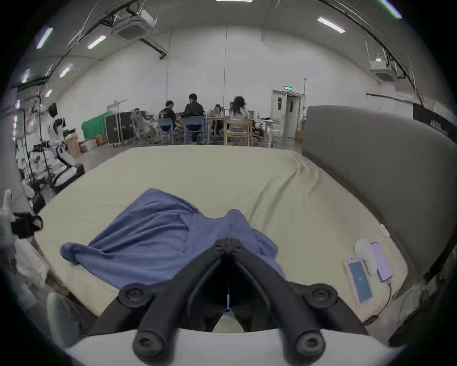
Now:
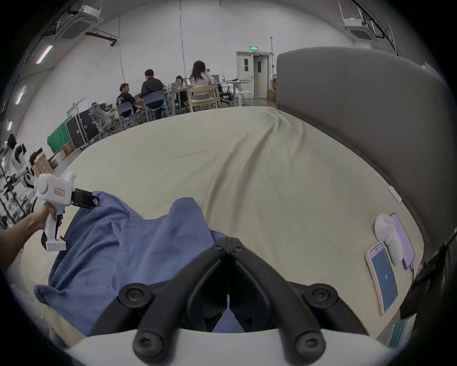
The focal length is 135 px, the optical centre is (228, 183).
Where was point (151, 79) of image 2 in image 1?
[194, 103]
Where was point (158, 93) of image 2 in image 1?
[198, 118]
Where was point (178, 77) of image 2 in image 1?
[217, 105]
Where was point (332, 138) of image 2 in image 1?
[342, 184]
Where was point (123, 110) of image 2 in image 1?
[163, 124]
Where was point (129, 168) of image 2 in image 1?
[186, 180]
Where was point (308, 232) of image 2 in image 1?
[307, 240]
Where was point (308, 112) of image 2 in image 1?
[326, 161]
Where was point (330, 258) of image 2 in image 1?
[318, 256]
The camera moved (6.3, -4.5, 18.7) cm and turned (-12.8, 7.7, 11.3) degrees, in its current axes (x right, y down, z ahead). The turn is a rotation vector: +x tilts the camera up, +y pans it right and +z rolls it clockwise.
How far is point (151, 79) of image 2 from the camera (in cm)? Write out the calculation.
Same point in image 1: (194, 103)
Lens distortion: too large to triangulate
Depth ≈ 188.4 cm
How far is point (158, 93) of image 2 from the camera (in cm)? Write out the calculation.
Same point in image 1: (198, 118)
Lens distortion: too large to triangulate
Depth ≈ 206.3 cm
